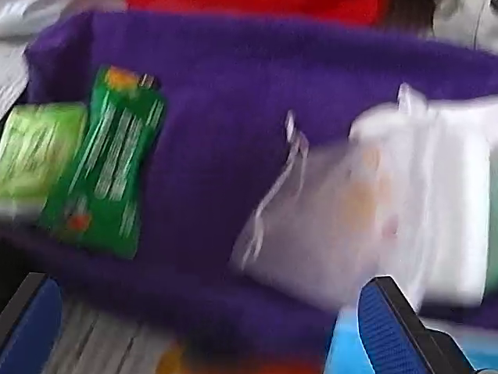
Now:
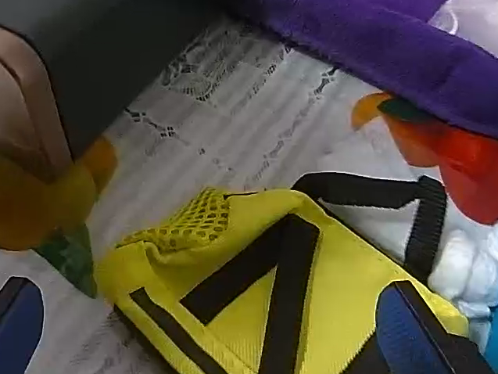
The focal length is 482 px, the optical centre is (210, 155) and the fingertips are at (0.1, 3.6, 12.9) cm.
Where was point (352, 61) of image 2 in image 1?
[153, 317]
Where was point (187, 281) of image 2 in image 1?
out of view
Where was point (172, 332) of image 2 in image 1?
out of view
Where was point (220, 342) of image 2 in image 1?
out of view
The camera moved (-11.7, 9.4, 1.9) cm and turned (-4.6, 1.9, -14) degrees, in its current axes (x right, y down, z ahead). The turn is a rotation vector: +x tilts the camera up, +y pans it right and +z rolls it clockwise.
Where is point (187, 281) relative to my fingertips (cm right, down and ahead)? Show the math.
Same point in image 1: out of view, so can't triangulate
Estimated depth ~ 13.6 cm
Right of the camera ~ -0.7 cm
Down from the camera ~ 3.7 cm
Offset = (right, down, depth) - fingertips = (-0.7, 3.7, 13.6) - (0.1, 3.6, 12.9) = (-0.8, 0.1, 0.7) cm
Between the fingers? maybe
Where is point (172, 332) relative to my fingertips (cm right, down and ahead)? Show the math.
Same point in image 1: out of view, so can't triangulate
Estimated depth ~ 12.6 cm
Right of the camera ~ -1.0 cm
Down from the camera ~ 4.9 cm
Offset = (right, down, depth) - fingertips = (-1.0, 4.9, 12.6) - (0.1, 3.6, 12.9) = (-1.1, 1.3, -0.3) cm
Between the fingers? maybe
